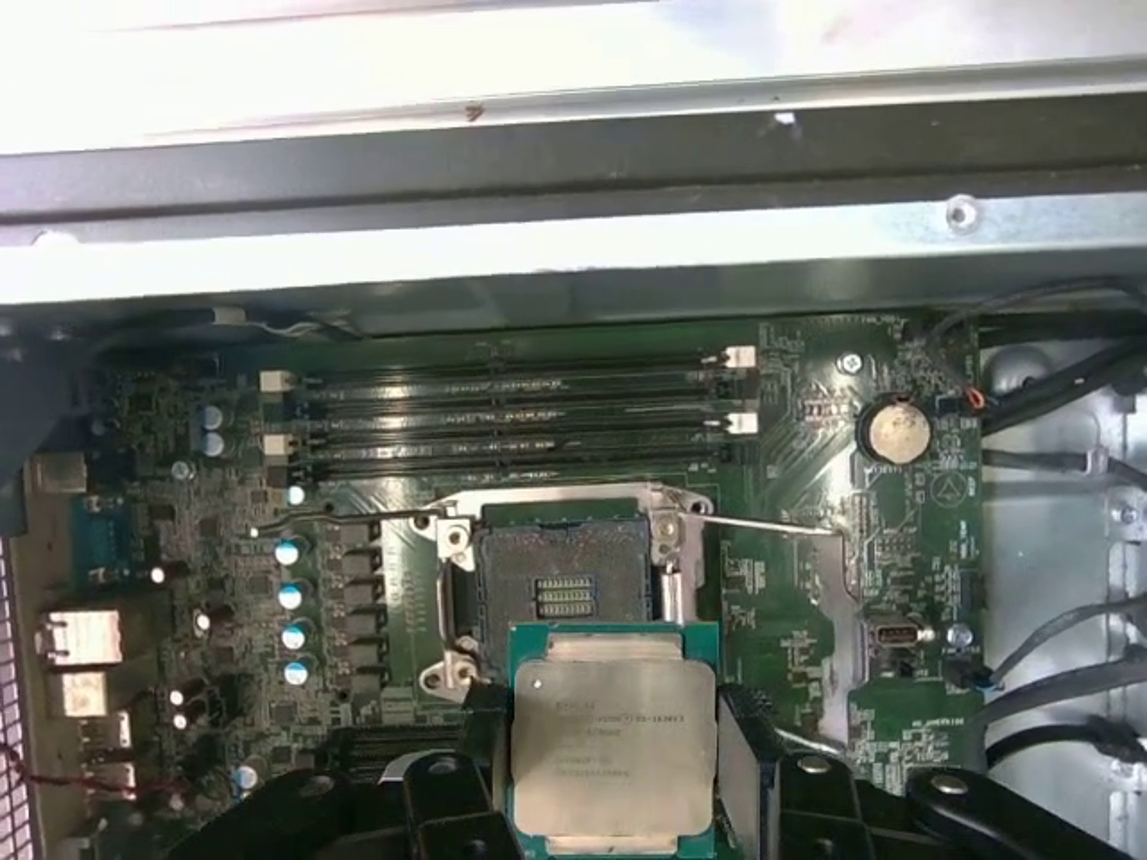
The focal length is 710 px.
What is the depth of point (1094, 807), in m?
0.260
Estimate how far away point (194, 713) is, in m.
0.243
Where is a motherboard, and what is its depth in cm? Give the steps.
Location: (332, 520)
Edges: (72, 600), (979, 541)
Apparent span = sqrt((979 - 72)^2 + (600 - 541)^2) = 909 px
Actual span ≈ 30.2 cm
Depth = focal length * actual span / apparent span = 710 * 30.2 / 909 = 23.6 cm
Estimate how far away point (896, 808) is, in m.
0.105
